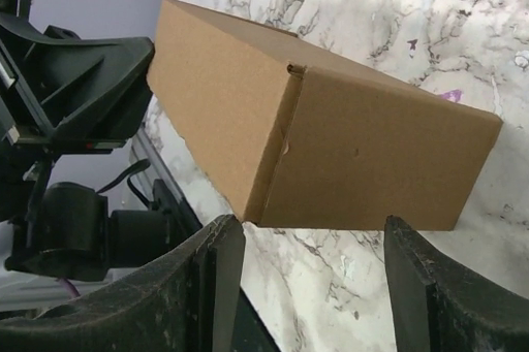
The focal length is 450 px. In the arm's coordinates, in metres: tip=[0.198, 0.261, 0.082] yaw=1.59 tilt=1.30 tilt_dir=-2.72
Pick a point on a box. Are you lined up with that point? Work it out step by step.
Box: at (330, 149)
Going straight down, the gripper lands at: (312, 224)
Gap right in the image ≈ 0.016 m
Gap up in the image ≈ 0.023 m
Image right, in the arm's axes = (cos(yaw), sin(yaw)) = (cos(1.59), sin(1.59)) = (-0.019, 1.000)
Image up, in the arm's axes = (-sin(yaw), cos(yaw)) = (-1.000, -0.019)
Move = gap right × image right + gap up × image up = 0.016 × (-0.019, 1.000) + 0.023 × (-1.000, -0.019) = (-0.023, 0.016) m
Target = tip + move = (0.198, 0.261) + (-0.023, 0.016) = (0.175, 0.277) m
Distance to move = √((-0.023)² + 0.016²) = 0.028 m
Lined up (within 0.02 m)? 0.028 ≥ 0.02, so no
